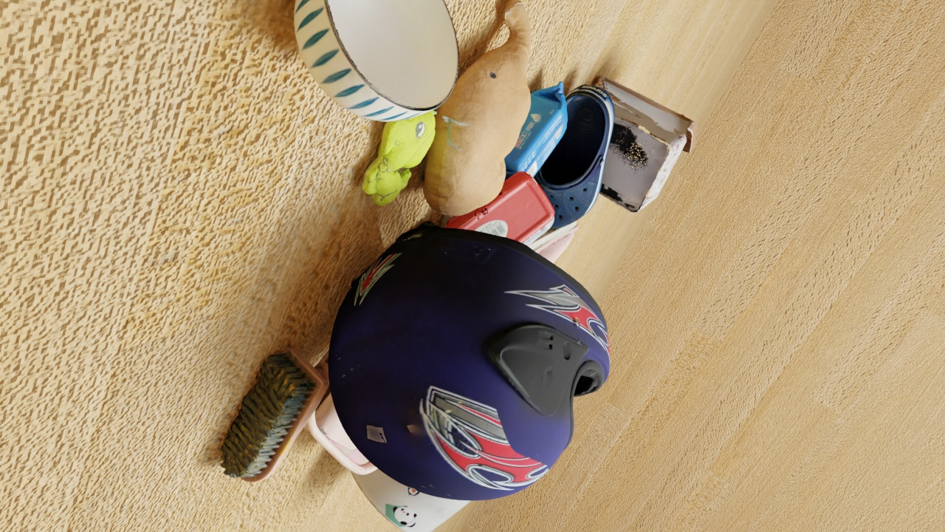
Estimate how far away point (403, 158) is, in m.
0.619
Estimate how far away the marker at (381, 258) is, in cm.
77.3
